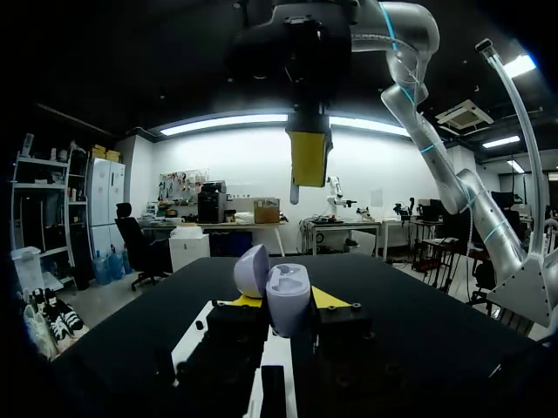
Which lies at a shorter distance from the camera: pixel (289, 330) or pixel (370, 212)? Answer in a sentence. Out of pixel (289, 330) and pixel (370, 212), closest to the camera is pixel (289, 330).
Which of pixel (165, 217) and the case @ (285, 297) is at the greater distance from the camera? Answer in a sentence. Of pixel (165, 217) and the case @ (285, 297), the more remote from the camera is pixel (165, 217).
the depth at pixel (221, 115)? Answer in a sentence. The distance from the camera to pixel (221, 115) comes out to 2.63 m.
If you stretched a string from the case @ (285, 297) straight to pixel (151, 188), how long would it be? Answer in a sentence. The actual distance between the case @ (285, 297) and pixel (151, 188) is close to 4.20 m.
